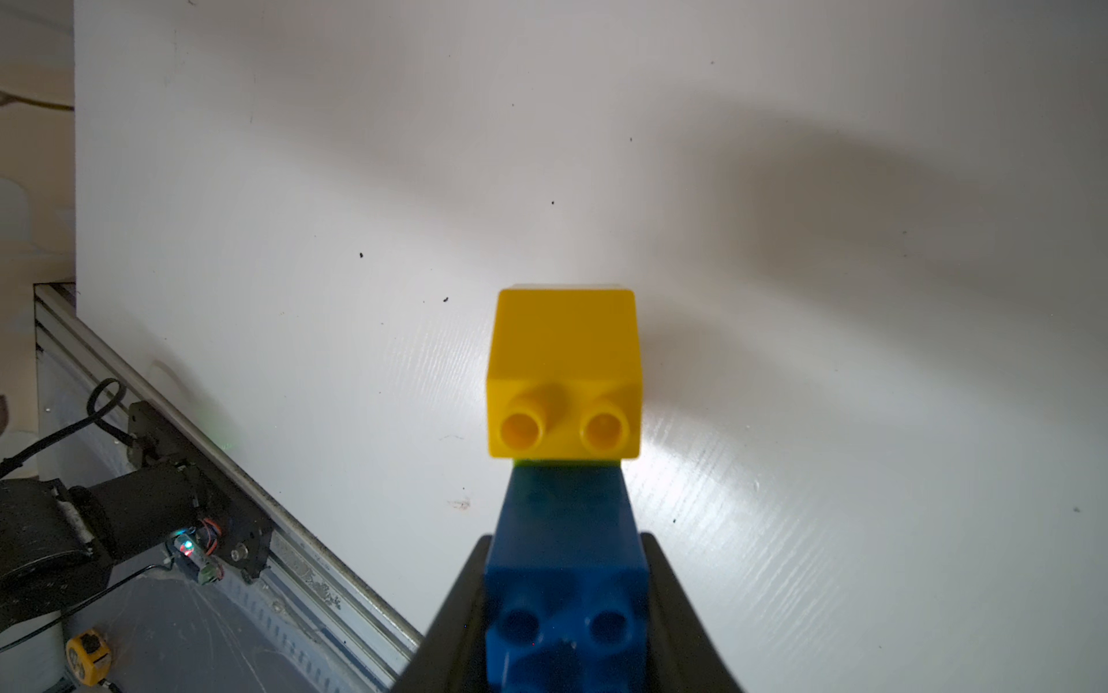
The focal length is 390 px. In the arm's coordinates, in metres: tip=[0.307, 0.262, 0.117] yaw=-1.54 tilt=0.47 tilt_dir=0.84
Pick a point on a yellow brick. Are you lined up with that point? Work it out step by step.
Yellow brick: pixel (563, 386)
Spot straight below the gripper: (577, 567)
Offset right in the picture ≈ -0.003 m
Offset up in the picture ≈ 0.042 m
Picture right, in the arm's axes = (cos(yaw), sin(yaw)) = (cos(-1.54), sin(-1.54)) = (0.031, -1.000)
Picture up, in the arm's axes = (-sin(yaw), cos(yaw)) = (1.000, 0.031)
Move = offset right × picture right + offset up × picture up = -0.003 × (0.031, -1.000) + 0.042 × (1.000, 0.031) = (0.042, 0.004) m
Goal = tip + move = (0.307, 0.262) + (0.042, 0.004) = (0.349, 0.266) m
Length of the move = √(0.042² + 0.004²) = 0.042 m
Lined up (within 0.02 m)? 0.042 ≥ 0.02, so no
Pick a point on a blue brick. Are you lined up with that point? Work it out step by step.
Blue brick: pixel (567, 578)
Spot straight below the gripper: (577, 567)
Offset right in the picture ≈ 0.005 m (measured in the arm's xy plane; from this camera angle, the point appears left of the landing spot)
Offset up in the picture ≈ 0.014 m (measured in the arm's xy plane; from this camera angle, the point appears below the landing spot)
Picture right, in the arm's axes = (cos(yaw), sin(yaw)) = (cos(-1.54), sin(-1.54)) = (0.031, -1.000)
Picture up, in the arm's axes = (-sin(yaw), cos(yaw)) = (1.000, 0.031)
Move = offset right × picture right + offset up × picture up = 0.005 × (0.031, -1.000) + 0.014 × (1.000, 0.031) = (0.014, -0.005) m
Goal = tip + move = (0.307, 0.262) + (0.014, -0.005) = (0.321, 0.257) m
Length of the move = √(0.014² + (-0.005)²) = 0.015 m
Lined up (within 0.02 m)? 0.015 < 0.02, so yes
